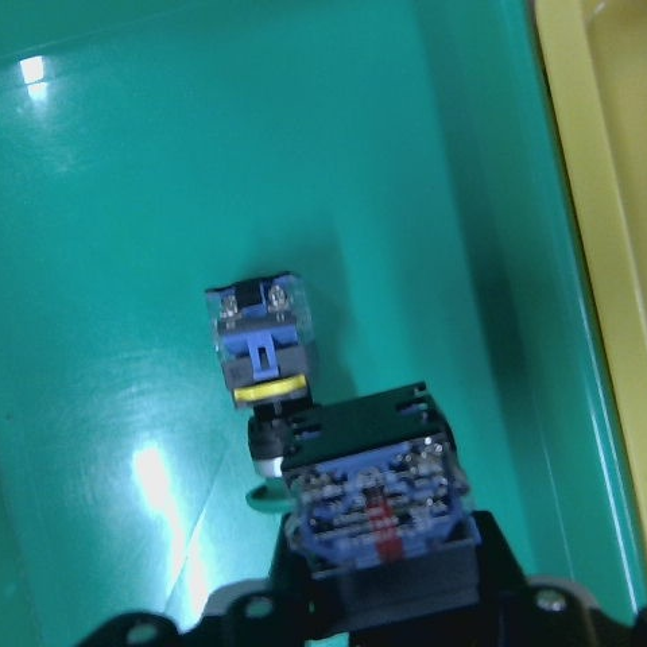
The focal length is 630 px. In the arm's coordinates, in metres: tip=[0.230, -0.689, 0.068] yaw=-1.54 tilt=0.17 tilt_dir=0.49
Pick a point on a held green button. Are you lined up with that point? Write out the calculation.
Held green button: pixel (267, 498)
Spot straight below the gripper: (385, 549)
Offset right in the picture: about -0.044 m
Offset up in the picture: about -0.003 m
Picture right, in the arm's axes = (cos(yaw), sin(yaw)) = (cos(-1.54), sin(-1.54)) = (0.031, -1.000)
Picture up, in the arm's axes = (-sin(yaw), cos(yaw)) = (1.000, 0.031)
Move = offset right * picture right + offset up * picture up = -0.044 * (0.031, -1.000) + (-0.003) * (1.000, 0.031) = (-0.004, 0.044) m
New position = tip + move = (0.230, -0.689) + (-0.004, 0.044) = (0.226, -0.645) m
Length of the move = sqrt((-0.004)^2 + 0.044^2) = 0.044 m
Lined up (within 0.02 m)? 0.044 >= 0.02, so no
